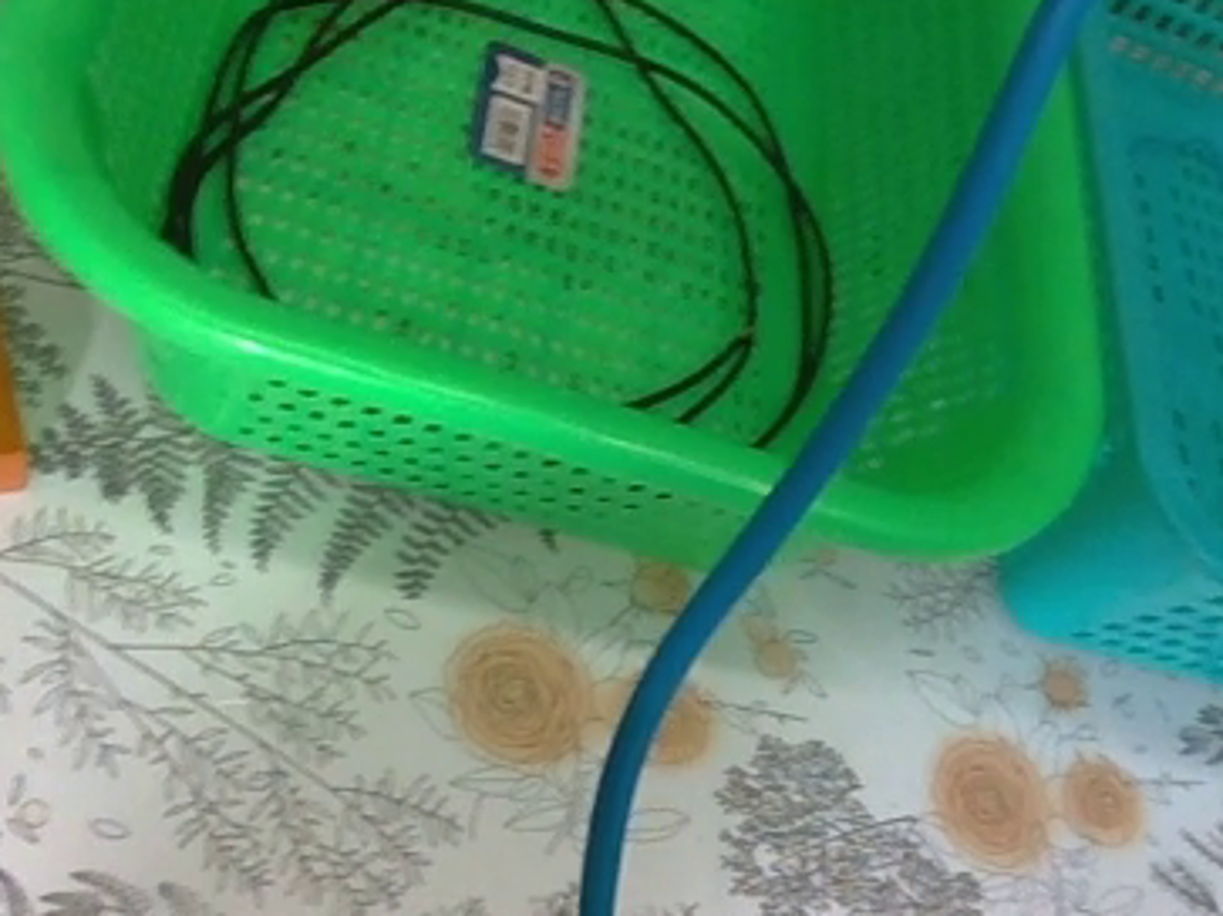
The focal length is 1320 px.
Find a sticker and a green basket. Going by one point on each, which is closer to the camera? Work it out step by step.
Sticker: pixel (527, 133), depth: about 42.1 cm
Green basket: pixel (857, 31), depth: about 46.7 cm
Comparison: 42.1 < 46.7
Closer to the camera: sticker
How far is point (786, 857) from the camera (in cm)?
35.4
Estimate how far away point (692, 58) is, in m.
0.466
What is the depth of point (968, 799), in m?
0.384
